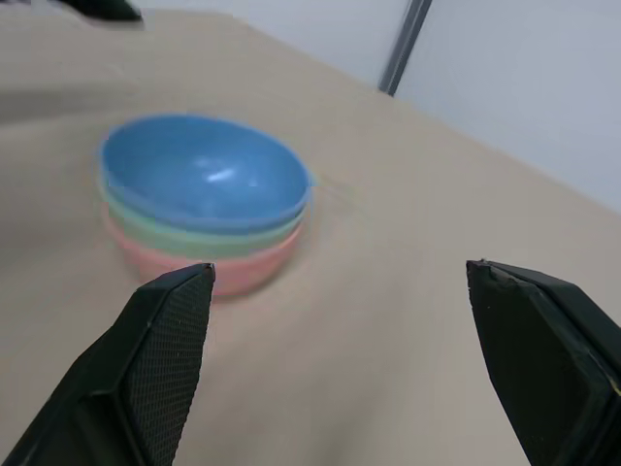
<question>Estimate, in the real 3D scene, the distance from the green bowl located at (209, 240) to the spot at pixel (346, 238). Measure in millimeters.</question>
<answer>Roughly 167 mm.</answer>
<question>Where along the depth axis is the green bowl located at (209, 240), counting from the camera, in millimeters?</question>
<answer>Roughly 211 mm.</answer>
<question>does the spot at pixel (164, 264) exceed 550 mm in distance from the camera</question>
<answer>No.</answer>
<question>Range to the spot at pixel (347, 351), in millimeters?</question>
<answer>Roughly 255 mm.</answer>
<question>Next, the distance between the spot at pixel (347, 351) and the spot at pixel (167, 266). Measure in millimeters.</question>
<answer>Roughly 129 mm.</answer>
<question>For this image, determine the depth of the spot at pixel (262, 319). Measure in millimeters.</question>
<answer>Roughly 257 mm.</answer>
